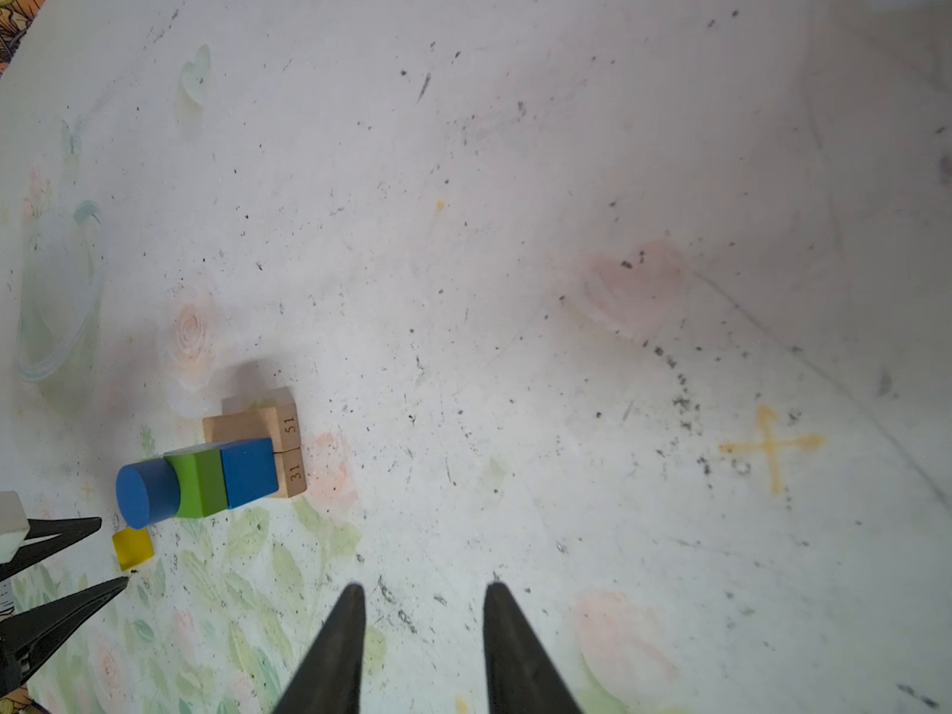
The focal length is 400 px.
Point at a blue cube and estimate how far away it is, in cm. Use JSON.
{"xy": [246, 457], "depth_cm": 21.8}
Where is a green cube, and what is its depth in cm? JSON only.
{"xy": [194, 462], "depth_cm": 19.6}
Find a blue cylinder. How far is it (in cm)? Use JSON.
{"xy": [147, 487], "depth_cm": 19.1}
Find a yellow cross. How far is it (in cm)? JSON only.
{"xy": [810, 442], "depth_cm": 12.5}
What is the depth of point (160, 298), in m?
0.31
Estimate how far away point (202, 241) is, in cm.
27.5
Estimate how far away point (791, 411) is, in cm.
12.6
